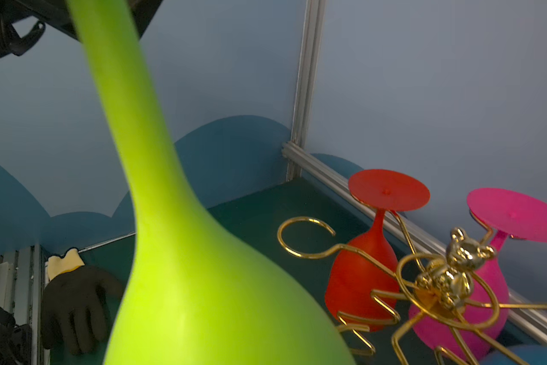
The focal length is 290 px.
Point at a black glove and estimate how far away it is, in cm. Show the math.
Location: (73, 308)
Opposite edges: (69, 352), (89, 265)
Apparent size = √((89 - 69)² + (352 - 265)²) = 89 px
Real size ≈ 15.7 cm
Distance from the camera = focal length × real size / apparent size = 290 × 15.7 / 89 = 51.2 cm
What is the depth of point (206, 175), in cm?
79.8
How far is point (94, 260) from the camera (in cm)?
64.6
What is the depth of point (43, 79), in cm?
53.0
